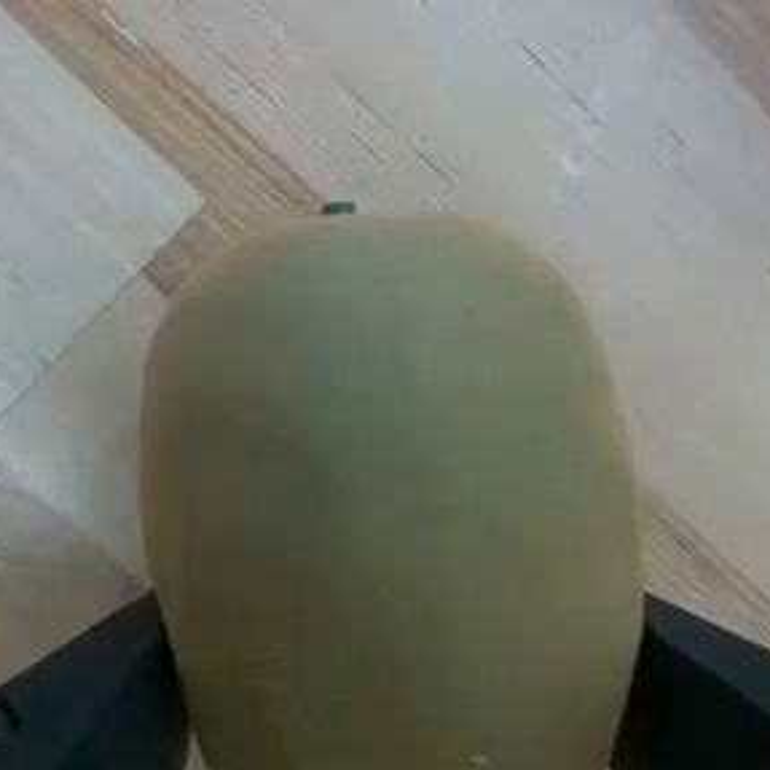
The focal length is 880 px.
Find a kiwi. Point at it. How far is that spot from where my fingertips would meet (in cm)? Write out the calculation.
Where the fingertips would meet: pixel (411, 627), depth ~ 10.9 cm
Kiwi: pixel (390, 548), depth ~ 7.6 cm
Forward = object depth - fingertip depth = 7.6 - 10.9 = -3.3 cm
Right of the fingertips ~ -0.5 cm
Down from the fingertips ~ -1.2 cm
Straight-line distance = sqrt(forward**2 + right**2 + down**2) = sqrt((-3.3)**2 + (-0.5)**2 + (-1.2)**2) = 3.5 cm
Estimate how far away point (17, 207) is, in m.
0.11
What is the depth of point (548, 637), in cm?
7.7
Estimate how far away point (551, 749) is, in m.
0.08
